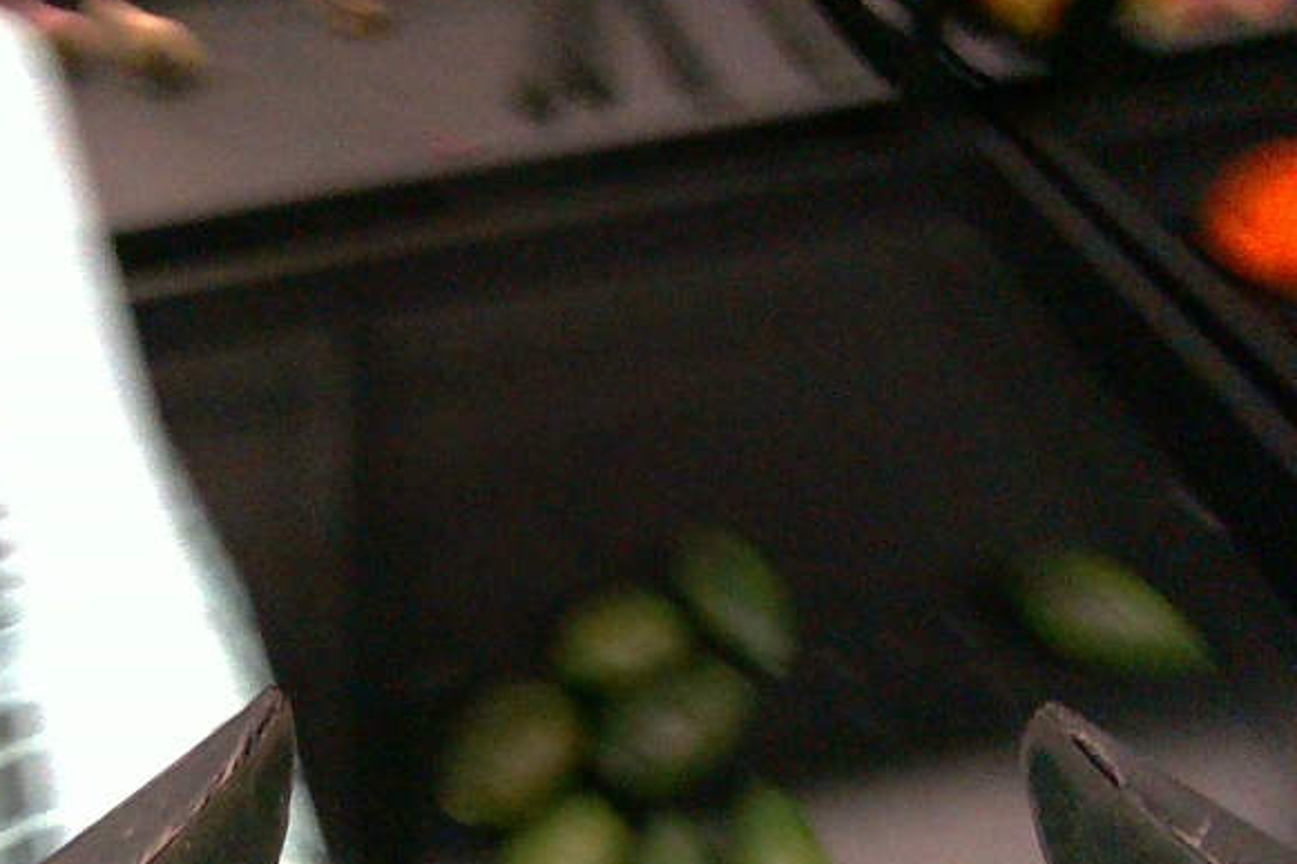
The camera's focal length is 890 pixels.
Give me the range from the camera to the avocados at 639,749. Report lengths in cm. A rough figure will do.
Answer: Somewhere near 48 cm.
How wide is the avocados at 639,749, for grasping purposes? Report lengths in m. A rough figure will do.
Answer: Somewhere near 0.06 m.
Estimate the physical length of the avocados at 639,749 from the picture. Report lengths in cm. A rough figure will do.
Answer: I'd put the avocados at 639,749 at 10 cm.
